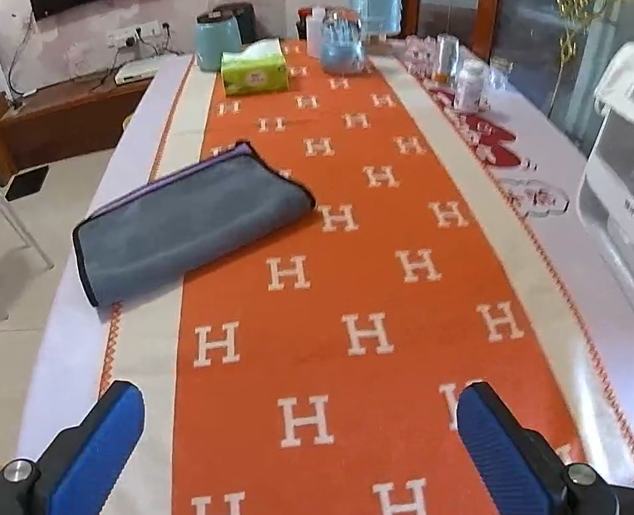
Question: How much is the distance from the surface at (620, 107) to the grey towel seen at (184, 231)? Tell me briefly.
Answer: 56.4 cm or so.

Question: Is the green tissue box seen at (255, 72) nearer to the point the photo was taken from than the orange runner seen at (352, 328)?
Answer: no

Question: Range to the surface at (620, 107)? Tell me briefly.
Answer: About 36.9 cm from the camera.

